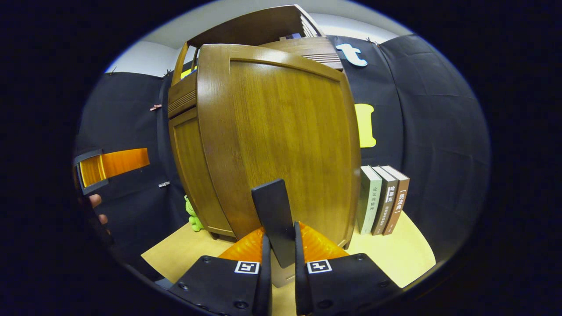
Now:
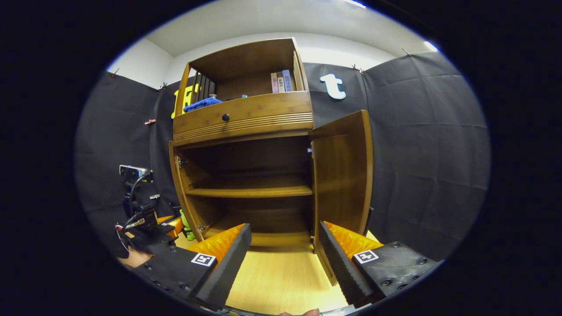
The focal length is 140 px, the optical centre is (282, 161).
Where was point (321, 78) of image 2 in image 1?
[337, 46]
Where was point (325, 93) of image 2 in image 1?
[345, 60]
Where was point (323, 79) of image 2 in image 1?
[339, 47]
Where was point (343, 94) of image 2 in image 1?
[364, 62]
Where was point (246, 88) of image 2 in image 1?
hidden
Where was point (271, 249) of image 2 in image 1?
hidden
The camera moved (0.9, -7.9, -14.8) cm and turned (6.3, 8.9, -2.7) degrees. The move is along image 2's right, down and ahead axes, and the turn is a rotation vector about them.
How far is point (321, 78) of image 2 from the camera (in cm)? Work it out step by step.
Match in image 1: (337, 46)
Lens distortion: too large to triangulate
Estimated depth ≈ 89.7 cm
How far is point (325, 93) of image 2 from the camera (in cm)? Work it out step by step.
Match in image 1: (345, 60)
Lens distortion: too large to triangulate
Estimated depth ≈ 91.5 cm
